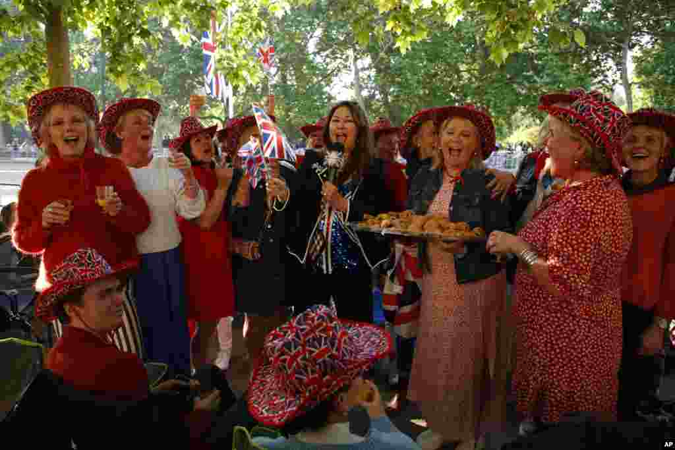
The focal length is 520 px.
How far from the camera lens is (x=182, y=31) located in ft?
22.5

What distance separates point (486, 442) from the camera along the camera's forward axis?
329 centimetres

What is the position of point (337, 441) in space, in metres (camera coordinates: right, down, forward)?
(0.00, 0.62, 1.50)

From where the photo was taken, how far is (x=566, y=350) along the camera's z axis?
2404 millimetres

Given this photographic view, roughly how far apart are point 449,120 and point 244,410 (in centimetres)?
194

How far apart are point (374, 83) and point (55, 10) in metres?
18.0

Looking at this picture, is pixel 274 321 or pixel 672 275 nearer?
pixel 672 275

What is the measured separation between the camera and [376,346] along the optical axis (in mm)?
1618

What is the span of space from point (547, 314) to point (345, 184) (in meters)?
1.49

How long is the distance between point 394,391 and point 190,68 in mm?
27791

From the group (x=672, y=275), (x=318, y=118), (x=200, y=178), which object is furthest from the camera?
(x=318, y=118)

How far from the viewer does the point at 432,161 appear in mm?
3816

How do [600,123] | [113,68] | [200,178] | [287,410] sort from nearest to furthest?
[287,410]
[600,123]
[200,178]
[113,68]

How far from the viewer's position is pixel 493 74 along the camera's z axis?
18422 mm

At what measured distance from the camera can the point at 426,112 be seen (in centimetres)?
404

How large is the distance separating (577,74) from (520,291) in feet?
55.7

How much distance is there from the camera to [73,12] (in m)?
5.18

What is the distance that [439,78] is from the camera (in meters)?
19.1

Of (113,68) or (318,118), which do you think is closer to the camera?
(113,68)

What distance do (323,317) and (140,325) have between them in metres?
2.18

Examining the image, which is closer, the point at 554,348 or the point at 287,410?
the point at 287,410

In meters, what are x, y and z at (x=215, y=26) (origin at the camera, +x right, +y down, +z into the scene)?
(-1.58, -2.57, 6.80)

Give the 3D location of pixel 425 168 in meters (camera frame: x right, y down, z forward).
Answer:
(0.57, -0.37, 3.38)
